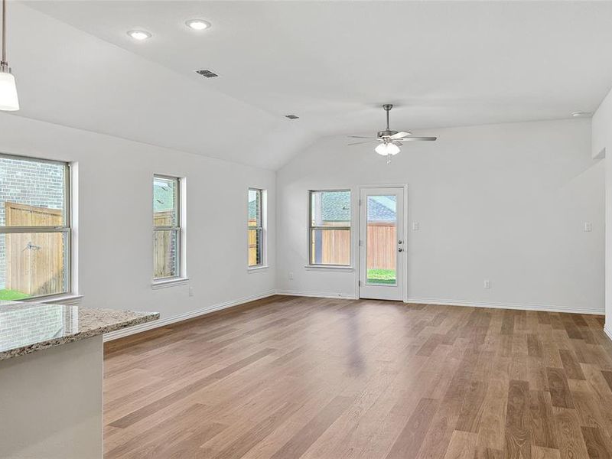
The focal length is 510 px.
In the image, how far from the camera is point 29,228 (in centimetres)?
490

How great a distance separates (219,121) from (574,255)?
5.47 metres

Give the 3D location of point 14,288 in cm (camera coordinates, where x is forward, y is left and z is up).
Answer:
(480, 276, -56)

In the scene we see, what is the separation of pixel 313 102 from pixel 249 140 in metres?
1.53

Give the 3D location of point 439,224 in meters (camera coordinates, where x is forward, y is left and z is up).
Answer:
(8.35, -2.16, 0.08)

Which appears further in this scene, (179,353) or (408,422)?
(179,353)

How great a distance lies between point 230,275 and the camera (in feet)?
26.5

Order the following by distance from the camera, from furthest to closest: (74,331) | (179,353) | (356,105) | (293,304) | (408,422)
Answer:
(293,304)
(356,105)
(179,353)
(408,422)
(74,331)

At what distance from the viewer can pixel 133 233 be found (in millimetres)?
6078

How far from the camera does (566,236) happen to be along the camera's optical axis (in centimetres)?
767

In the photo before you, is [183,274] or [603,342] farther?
[183,274]

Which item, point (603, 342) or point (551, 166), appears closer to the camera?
point (603, 342)

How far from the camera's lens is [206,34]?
4077 millimetres

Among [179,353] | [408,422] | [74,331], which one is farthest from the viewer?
[179,353]

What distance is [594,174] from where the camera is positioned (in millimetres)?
7511

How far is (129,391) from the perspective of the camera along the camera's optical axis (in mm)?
3953

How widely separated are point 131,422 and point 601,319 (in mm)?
6410

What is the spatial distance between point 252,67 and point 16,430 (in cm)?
398

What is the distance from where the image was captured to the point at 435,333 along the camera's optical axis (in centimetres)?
617

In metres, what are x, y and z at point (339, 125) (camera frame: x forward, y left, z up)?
(8.11, -0.52, 1.64)

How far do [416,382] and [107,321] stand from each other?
9.52 feet

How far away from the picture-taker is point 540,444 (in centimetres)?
303

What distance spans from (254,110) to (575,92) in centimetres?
391
